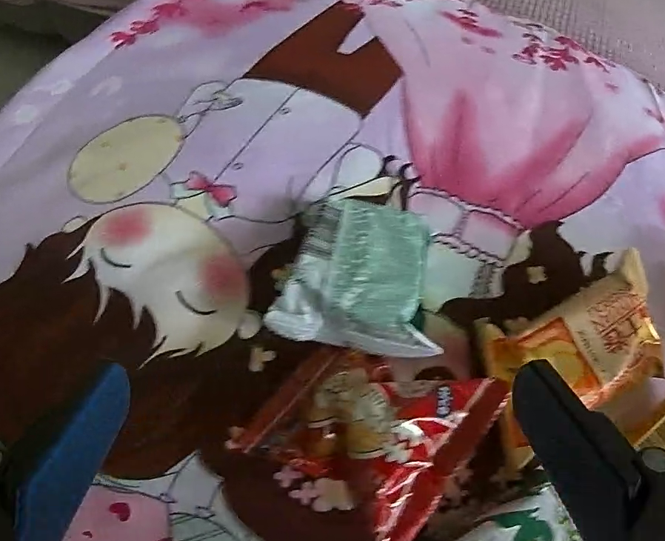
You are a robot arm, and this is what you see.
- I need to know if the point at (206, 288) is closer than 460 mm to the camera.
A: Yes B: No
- A
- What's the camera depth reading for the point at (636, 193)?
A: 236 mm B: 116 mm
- A
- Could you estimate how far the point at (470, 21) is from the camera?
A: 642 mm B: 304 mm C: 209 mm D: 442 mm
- B
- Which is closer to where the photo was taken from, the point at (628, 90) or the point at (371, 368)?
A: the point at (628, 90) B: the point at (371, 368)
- B
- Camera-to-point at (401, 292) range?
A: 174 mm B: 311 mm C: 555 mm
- A
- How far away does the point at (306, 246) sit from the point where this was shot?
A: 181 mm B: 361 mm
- A
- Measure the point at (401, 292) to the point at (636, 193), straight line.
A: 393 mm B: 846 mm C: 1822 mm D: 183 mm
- D
